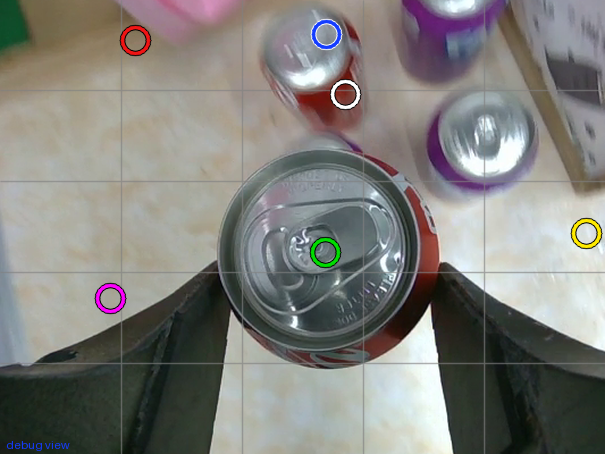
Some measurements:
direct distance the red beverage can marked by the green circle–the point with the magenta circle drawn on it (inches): 14
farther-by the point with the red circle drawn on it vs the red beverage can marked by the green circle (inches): 10
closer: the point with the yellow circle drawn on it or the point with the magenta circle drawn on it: point with the yellow circle drawn on it
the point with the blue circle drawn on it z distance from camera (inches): 10
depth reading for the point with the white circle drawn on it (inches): 11
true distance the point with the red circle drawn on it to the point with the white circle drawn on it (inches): 8
